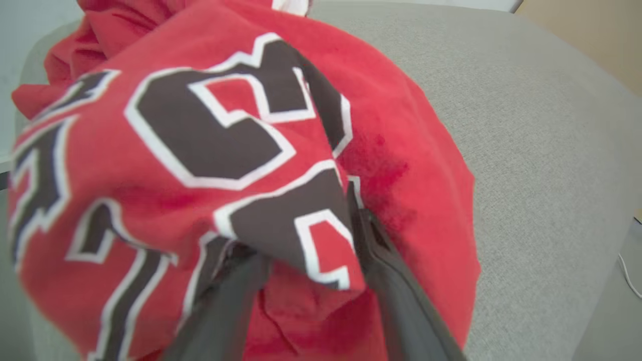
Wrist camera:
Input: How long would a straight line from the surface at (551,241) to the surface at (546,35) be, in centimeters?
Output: Just about 43.3 centimeters.
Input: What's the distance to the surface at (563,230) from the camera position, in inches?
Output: It's 6.8 inches away.
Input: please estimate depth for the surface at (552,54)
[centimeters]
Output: Roughly 33.6 centimeters.
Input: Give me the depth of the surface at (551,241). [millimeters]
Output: 166 millimeters, roughly.
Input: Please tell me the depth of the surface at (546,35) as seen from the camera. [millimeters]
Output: 381 millimeters.
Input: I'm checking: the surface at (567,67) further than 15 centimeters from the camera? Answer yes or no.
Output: yes
